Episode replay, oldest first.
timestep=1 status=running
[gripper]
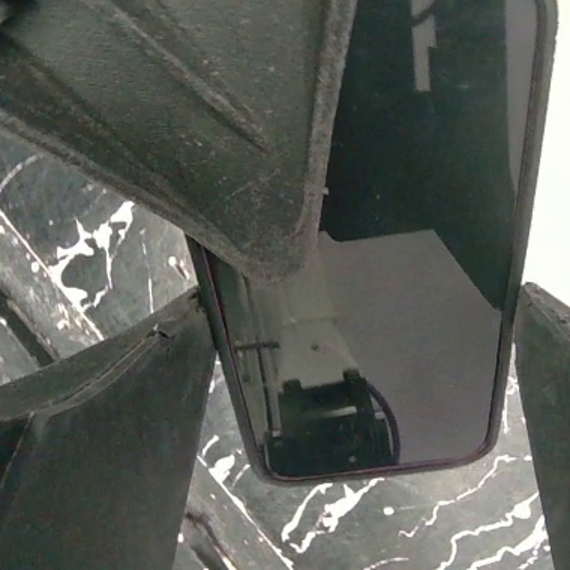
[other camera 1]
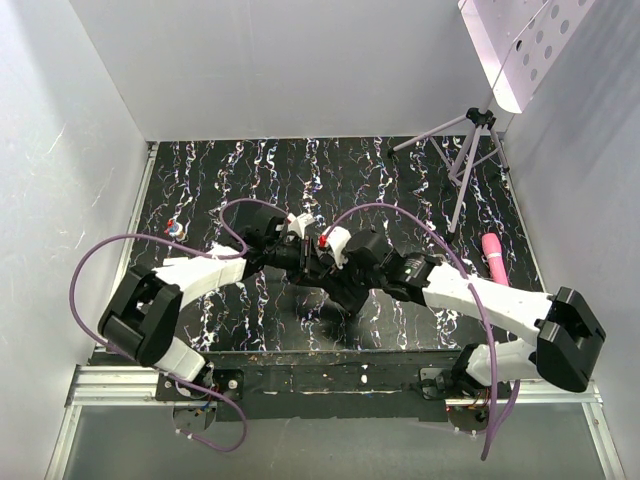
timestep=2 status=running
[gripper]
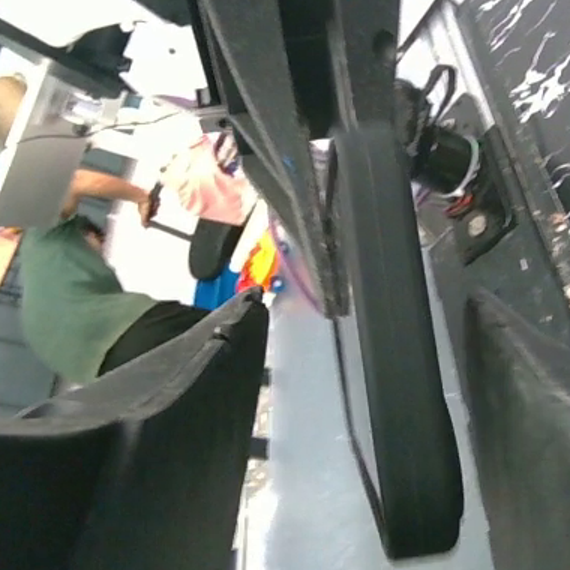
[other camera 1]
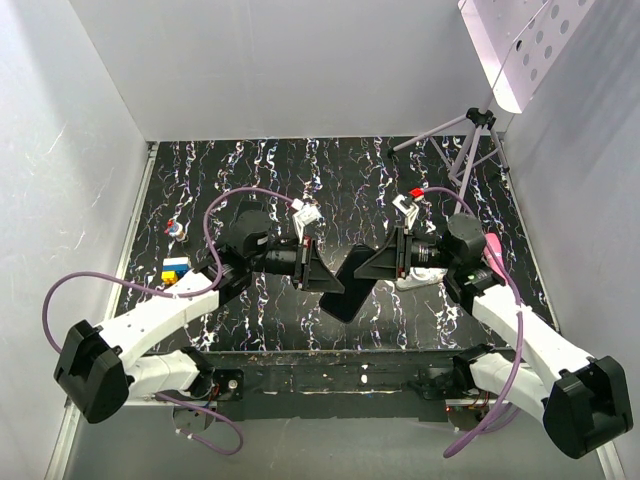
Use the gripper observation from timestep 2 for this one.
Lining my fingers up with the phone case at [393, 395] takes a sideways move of 0.005 m right.
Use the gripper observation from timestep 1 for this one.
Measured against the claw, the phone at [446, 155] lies right.
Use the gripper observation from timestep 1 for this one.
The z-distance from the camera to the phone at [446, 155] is 0.121 m.
